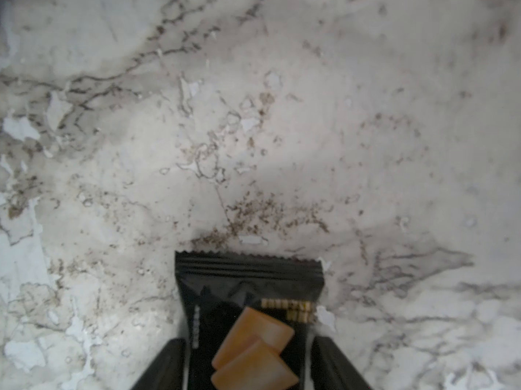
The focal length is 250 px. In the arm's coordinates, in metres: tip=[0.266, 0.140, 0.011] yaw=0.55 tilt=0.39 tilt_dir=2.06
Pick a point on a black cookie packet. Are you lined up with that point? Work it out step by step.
Black cookie packet: pixel (251, 286)
Where the gripper would land: (244, 355)
Offset right in the picture ≈ 0.002 m
Offset up in the picture ≈ 0.028 m
Picture right, in the arm's axes = (cos(yaw), sin(yaw)) = (cos(0.55), sin(0.55)) = (0.853, 0.523)
Picture up, in the arm's axes = (-sin(yaw), cos(yaw)) = (-0.523, 0.853)
Move = offset right × picture right + offset up × picture up = 0.002 × (0.853, 0.523) + 0.028 × (-0.523, 0.853) = (-0.013, 0.025) m
Goal = tip + move = (0.266, 0.140) + (-0.013, 0.025) = (0.253, 0.165) m
Distance to move = √((-0.013)² + 0.025²) = 0.028 m
Lined up (within 0.02 m)? 0.028 ≥ 0.02, so no
